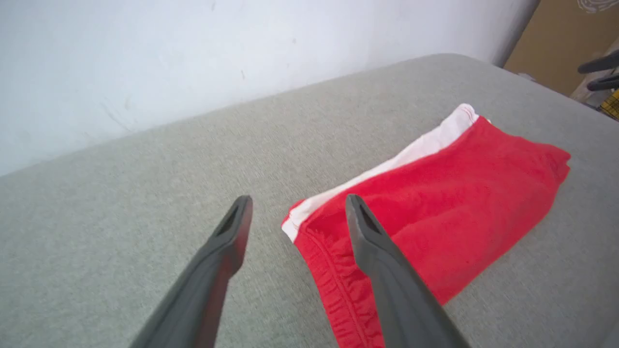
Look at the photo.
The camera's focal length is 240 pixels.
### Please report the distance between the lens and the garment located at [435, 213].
Looks like 236 mm.

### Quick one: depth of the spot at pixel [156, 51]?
Depth: 400 mm.

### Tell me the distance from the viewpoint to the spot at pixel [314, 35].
It's about 519 mm away.

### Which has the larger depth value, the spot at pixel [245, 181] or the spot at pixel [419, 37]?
The spot at pixel [419, 37] is the more distant one.

